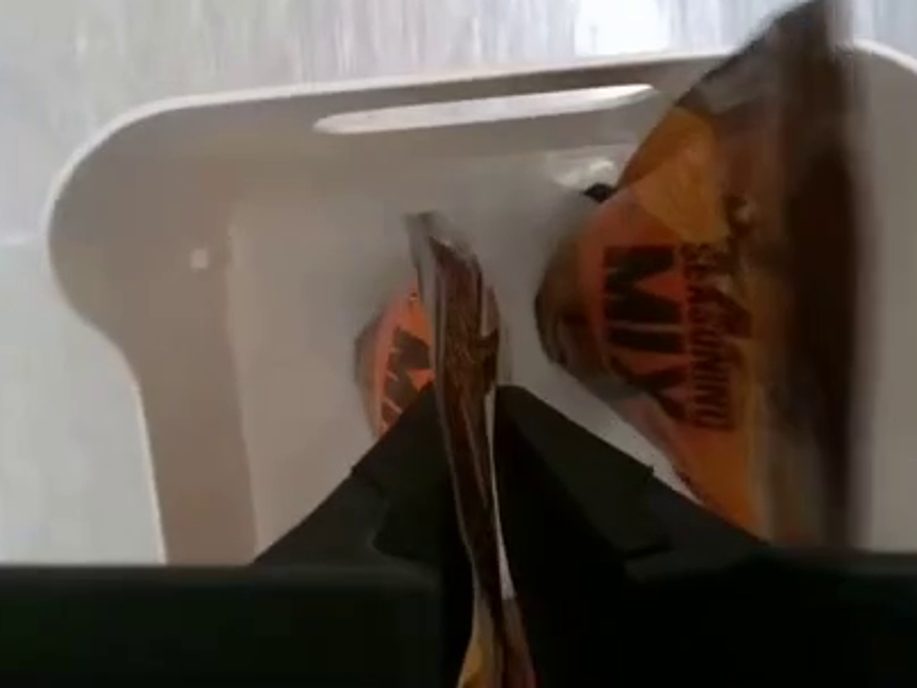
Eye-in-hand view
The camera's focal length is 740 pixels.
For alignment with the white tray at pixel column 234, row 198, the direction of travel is left.
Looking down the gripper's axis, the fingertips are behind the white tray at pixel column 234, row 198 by 85 mm.
